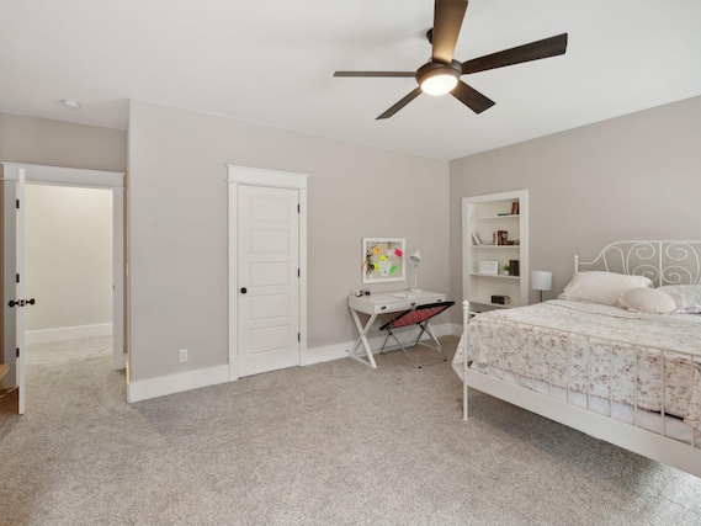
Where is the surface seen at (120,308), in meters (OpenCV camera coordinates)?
(-2.59, 0.51, 3.67)

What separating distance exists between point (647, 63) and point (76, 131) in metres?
5.07

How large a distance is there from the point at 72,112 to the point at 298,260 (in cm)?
261

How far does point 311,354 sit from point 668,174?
12.9 ft

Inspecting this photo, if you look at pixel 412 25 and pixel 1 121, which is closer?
pixel 412 25

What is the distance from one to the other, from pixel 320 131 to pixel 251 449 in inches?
125

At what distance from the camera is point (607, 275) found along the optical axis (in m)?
3.36

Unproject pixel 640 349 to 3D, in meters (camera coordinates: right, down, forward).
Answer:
(1.51, 0.45, 1.85)

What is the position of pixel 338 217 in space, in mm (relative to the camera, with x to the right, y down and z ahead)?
(-160, -556, 4122)

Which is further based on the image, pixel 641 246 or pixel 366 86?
pixel 641 246

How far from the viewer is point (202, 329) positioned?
3.24 m

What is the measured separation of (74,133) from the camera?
11.1 feet

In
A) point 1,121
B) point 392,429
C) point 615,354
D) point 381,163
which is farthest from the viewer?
point 381,163

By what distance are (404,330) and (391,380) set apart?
1.26m

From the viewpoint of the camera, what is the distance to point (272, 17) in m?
1.94

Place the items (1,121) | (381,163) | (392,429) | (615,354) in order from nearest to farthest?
1. (615,354)
2. (392,429)
3. (1,121)
4. (381,163)

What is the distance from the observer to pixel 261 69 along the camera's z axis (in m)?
2.48

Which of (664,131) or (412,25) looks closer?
(412,25)

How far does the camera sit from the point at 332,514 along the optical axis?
5.64ft

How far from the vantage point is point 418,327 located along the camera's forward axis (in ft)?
15.8

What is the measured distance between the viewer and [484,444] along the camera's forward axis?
238 centimetres

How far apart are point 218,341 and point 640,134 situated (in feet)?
15.1

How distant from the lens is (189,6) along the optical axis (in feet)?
5.98
